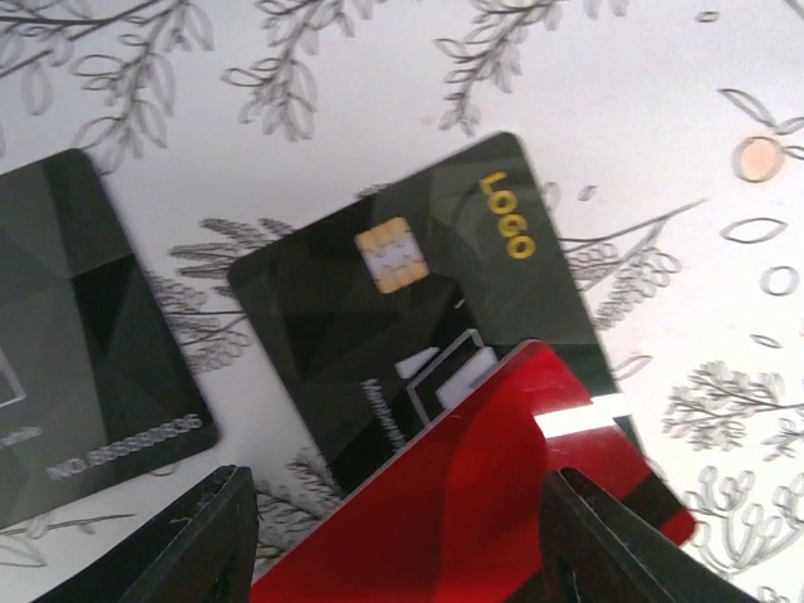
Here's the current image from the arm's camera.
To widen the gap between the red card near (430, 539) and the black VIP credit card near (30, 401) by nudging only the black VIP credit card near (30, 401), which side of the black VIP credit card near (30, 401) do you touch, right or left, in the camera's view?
right
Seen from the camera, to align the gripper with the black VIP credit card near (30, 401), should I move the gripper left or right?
left
